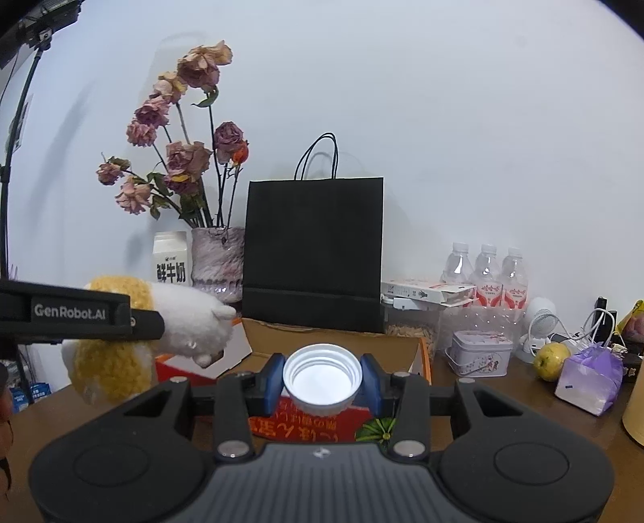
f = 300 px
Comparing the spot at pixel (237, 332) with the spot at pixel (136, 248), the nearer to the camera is the spot at pixel (237, 332).
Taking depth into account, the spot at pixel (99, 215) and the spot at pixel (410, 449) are 104.5 cm apart.
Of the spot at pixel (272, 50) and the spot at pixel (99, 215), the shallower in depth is the spot at pixel (272, 50).
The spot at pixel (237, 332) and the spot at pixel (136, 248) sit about 47.2 cm from each other.
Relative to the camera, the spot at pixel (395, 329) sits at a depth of 51.2 cm.
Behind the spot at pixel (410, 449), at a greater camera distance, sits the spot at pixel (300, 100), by 51.5 cm.
